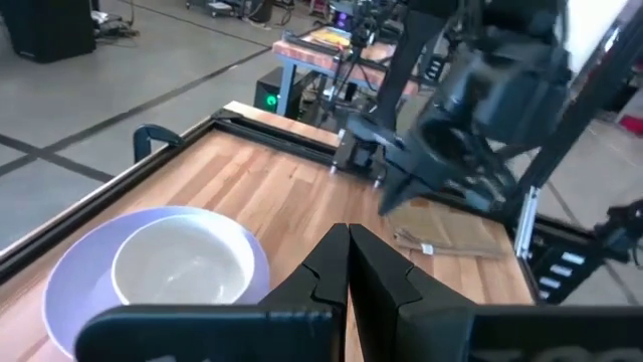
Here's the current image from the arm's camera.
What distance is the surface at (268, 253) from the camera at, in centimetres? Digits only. 51.2
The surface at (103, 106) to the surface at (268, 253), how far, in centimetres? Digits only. 239.1
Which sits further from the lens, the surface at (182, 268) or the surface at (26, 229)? surface at (26, 229)
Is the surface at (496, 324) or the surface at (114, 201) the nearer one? surface at (496, 324)
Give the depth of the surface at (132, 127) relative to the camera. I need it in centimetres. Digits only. 213.7
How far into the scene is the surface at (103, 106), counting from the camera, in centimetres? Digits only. 228.1
